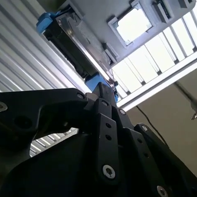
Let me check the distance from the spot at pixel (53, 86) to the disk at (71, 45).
20.9 cm.
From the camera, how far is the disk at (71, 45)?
16.5 cm.
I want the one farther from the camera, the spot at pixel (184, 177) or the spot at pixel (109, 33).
The spot at pixel (109, 33).
